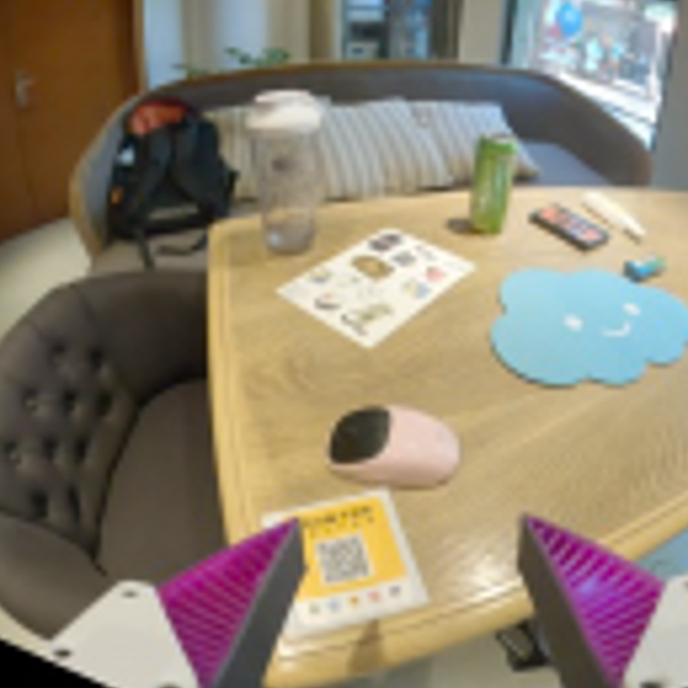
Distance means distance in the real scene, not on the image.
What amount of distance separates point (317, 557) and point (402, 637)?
8.5 cm

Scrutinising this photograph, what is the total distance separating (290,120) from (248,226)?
229 millimetres

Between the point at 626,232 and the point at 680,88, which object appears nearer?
the point at 626,232

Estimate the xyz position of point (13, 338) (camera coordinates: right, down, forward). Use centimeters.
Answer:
(-51.1, -0.8, 57.6)

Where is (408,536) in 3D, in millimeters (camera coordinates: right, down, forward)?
(45, 142, 323)

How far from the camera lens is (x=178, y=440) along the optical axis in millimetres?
729

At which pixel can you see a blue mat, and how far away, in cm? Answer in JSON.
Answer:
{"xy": [600, 328], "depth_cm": 48.7}

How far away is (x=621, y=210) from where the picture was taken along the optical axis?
2.311 ft

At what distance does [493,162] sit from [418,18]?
104.72 inches

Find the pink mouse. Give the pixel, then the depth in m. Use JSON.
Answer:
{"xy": [392, 445], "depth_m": 0.342}

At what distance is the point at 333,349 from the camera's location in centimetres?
48.1

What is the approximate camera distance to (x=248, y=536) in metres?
0.329

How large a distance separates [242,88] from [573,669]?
1.758 metres

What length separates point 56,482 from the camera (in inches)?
21.71

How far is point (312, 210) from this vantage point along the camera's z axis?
0.601 metres

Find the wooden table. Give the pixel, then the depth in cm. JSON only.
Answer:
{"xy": [605, 418], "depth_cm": 39.1}

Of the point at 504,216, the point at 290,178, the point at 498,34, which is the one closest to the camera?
the point at 290,178

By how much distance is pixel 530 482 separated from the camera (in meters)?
0.348

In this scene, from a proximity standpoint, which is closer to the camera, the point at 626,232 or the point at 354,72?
the point at 626,232

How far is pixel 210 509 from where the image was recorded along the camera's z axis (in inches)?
24.97
